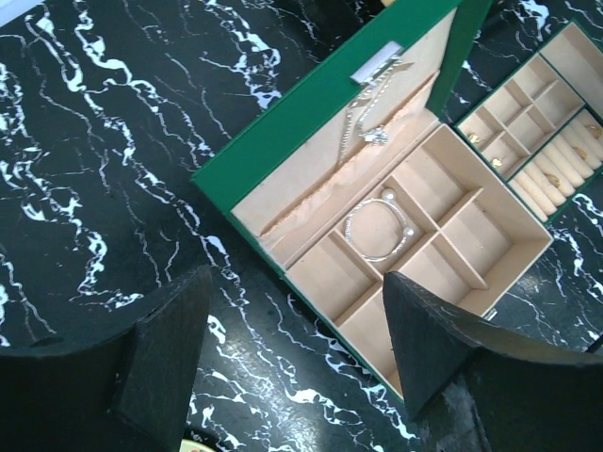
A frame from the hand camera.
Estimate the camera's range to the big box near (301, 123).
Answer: roughly 19.3 centimeters
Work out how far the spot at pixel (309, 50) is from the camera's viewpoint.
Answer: roughly 43.3 centimeters
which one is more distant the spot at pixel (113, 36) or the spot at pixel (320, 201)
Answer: the spot at pixel (113, 36)
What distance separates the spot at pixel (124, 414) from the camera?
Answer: roughly 7.7 centimeters
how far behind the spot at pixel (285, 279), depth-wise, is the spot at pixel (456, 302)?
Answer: roughly 6.7 centimeters
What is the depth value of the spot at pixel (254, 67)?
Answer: roughly 42.5 centimeters
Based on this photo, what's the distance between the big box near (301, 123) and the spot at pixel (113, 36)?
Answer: roughly 35.0 centimeters
